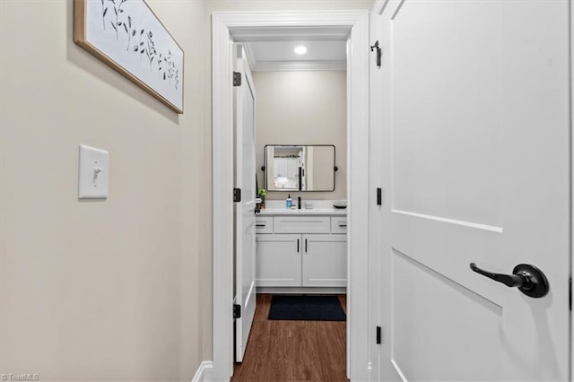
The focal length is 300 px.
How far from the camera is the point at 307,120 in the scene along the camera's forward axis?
139 inches

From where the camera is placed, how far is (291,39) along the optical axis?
66.6 inches

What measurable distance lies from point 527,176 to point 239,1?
63.6 inches

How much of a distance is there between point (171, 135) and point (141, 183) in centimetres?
33

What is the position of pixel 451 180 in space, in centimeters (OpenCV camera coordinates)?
(49, -3, 89)

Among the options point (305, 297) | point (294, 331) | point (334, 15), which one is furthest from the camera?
point (305, 297)

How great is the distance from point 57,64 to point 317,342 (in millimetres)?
2143

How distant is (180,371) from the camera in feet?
4.42

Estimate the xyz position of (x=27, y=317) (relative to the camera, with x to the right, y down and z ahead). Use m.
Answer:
(-0.50, 0.24, 0.57)

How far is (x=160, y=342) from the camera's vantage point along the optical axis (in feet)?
3.73

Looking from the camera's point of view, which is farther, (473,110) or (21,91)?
(473,110)

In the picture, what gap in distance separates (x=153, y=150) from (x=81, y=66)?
41 cm

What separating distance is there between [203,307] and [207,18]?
1.56 m

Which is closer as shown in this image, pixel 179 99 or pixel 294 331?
pixel 179 99

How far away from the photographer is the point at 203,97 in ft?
5.19

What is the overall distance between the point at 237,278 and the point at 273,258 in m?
1.32

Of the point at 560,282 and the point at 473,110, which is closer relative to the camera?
the point at 560,282

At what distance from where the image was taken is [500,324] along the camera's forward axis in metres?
0.69

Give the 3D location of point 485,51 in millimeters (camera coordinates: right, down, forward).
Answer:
(492, -345, 736)

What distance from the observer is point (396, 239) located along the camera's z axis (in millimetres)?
1295

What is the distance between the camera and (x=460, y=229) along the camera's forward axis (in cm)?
83

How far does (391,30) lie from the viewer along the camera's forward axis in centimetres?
135

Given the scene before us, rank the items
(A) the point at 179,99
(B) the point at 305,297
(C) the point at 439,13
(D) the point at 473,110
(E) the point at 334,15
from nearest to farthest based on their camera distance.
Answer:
(D) the point at 473,110, (C) the point at 439,13, (A) the point at 179,99, (E) the point at 334,15, (B) the point at 305,297
